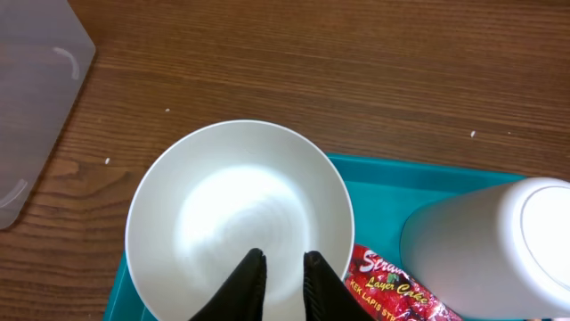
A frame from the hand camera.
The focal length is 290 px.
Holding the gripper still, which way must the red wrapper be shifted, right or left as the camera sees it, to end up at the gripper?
Left
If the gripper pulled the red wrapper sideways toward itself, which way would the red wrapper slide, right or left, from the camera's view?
Left
